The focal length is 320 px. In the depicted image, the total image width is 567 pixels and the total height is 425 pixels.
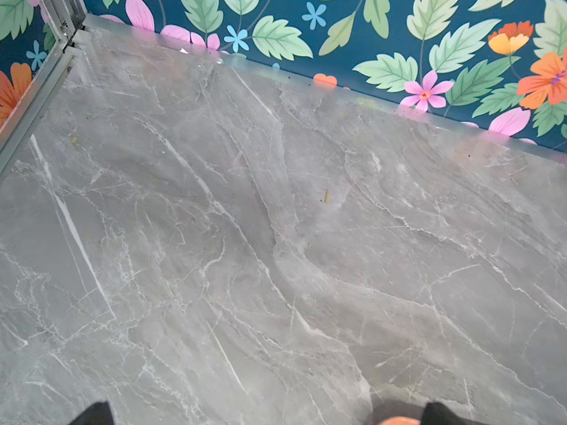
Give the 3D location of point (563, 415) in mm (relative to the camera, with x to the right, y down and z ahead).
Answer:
(267, 181, 302)

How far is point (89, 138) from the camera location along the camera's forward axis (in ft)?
1.11

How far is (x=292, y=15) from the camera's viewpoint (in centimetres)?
39.6

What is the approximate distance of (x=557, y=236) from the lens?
1.281ft

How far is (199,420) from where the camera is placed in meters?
0.25

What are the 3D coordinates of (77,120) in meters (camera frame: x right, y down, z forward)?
(-0.225, -0.092, 0.345)

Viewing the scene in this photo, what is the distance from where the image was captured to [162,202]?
32.2 centimetres

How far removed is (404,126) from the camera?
0.42m

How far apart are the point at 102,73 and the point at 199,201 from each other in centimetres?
19.3

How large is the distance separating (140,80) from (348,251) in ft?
0.99

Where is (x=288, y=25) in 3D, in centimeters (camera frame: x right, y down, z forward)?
(0.4, -21.1, 40.6)

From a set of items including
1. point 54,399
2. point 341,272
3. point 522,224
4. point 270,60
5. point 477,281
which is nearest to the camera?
point 54,399

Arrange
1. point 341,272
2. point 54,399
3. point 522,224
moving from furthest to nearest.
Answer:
point 522,224, point 341,272, point 54,399

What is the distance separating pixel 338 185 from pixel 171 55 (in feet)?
0.84

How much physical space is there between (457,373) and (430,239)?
129 mm

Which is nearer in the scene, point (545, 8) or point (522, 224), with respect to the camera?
point (545, 8)

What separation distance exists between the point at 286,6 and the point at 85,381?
1.355ft

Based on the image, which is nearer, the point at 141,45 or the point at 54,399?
the point at 54,399

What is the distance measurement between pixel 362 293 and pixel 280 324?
0.290ft

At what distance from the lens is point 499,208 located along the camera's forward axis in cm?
39.4

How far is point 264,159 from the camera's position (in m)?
0.37

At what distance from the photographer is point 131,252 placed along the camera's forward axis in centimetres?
29.5
